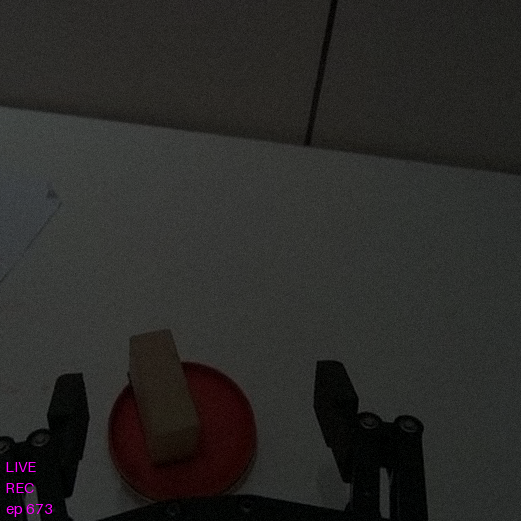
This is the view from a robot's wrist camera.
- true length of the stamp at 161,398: 52 millimeters
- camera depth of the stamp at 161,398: 211 millimeters
